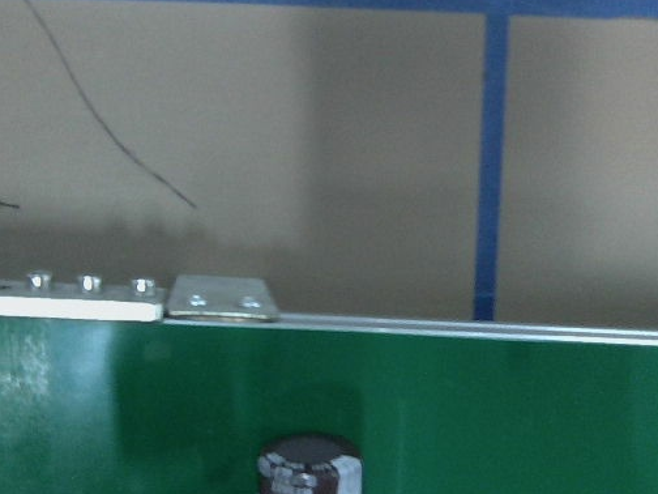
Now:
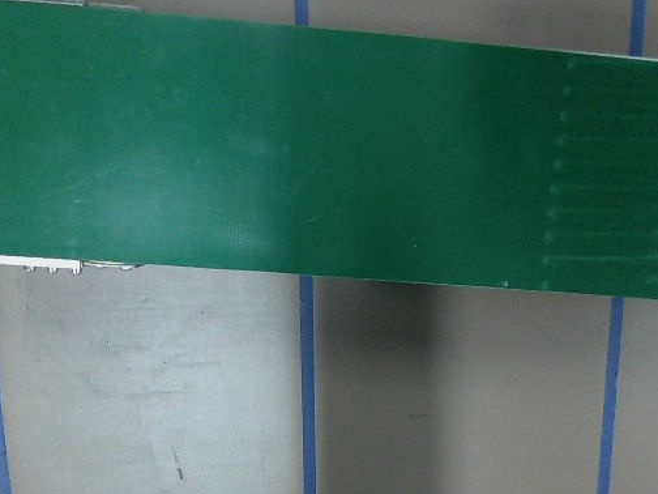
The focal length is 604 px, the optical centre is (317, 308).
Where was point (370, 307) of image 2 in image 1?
out of view
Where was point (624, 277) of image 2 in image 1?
out of view
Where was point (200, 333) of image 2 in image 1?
out of view
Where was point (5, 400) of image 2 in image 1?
out of view
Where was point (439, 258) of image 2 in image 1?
out of view
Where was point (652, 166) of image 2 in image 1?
out of view
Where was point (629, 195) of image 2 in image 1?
out of view
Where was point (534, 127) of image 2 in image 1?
out of view
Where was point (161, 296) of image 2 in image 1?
out of view
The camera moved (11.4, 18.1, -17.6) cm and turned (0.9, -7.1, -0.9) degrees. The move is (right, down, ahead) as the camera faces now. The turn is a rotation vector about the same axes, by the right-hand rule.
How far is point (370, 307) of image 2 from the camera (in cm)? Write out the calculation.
In image 1: out of view, so can't triangulate
Depth by eye ≈ 46.1 cm
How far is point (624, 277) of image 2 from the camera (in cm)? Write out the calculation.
In image 1: out of view, so can't triangulate
Depth by eye ≈ 39.2 cm
